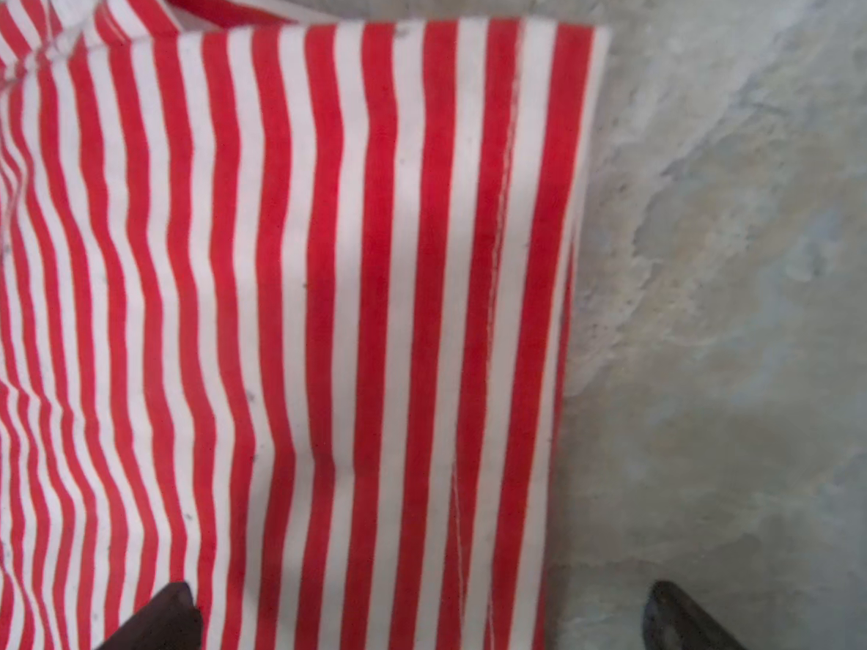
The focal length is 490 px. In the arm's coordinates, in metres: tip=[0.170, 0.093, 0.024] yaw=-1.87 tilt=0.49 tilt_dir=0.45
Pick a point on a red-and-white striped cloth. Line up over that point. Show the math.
Red-and-white striped cloth: pixel (173, 245)
Spot straight below the gripper: (420, 579)
Offset right in the picture: about -0.055 m
Offset up in the picture: about 0.066 m
Picture right, in the arm's axes = (cos(yaw), sin(yaw)) = (cos(-1.87), sin(-1.87)) = (-0.295, -0.956)
Picture up, in the arm's axes = (-sin(yaw), cos(yaw)) = (0.956, -0.295)
Move = offset right * picture right + offset up * picture up = -0.055 * (-0.295, -0.956) + 0.066 * (0.956, -0.295) = (0.079, 0.033) m
New position = tip + move = (0.170, 0.093) + (0.079, 0.033) = (0.249, 0.126) m
Length of the move = sqrt(0.079^2 + 0.033^2) = 0.086 m
Lined up before moving (within 0.02 m)? 0.086 >= 0.02, so no
